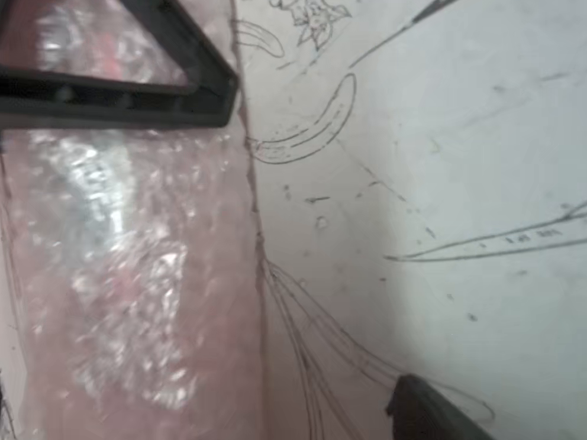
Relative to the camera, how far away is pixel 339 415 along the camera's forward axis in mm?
131

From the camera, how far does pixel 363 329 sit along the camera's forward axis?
127mm

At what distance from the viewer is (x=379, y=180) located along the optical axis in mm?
122

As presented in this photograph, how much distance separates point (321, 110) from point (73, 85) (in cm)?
7.5

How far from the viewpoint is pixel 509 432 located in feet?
0.369

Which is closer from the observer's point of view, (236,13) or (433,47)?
(433,47)

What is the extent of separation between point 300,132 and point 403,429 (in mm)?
79

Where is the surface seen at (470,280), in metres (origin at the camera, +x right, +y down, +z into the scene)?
(0.042, 0.013, 0.114)

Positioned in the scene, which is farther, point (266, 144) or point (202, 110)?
point (266, 144)

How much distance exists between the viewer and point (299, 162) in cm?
13.3

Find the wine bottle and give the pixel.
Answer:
[135,289]

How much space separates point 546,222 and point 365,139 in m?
0.045

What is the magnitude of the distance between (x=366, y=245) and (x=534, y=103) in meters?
0.051

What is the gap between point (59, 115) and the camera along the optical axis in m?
0.082

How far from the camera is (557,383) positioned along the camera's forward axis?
0.107 metres

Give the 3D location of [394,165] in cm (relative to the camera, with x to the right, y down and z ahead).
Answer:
(2.7, -1.5, 12.0)

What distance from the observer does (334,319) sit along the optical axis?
13.1 cm
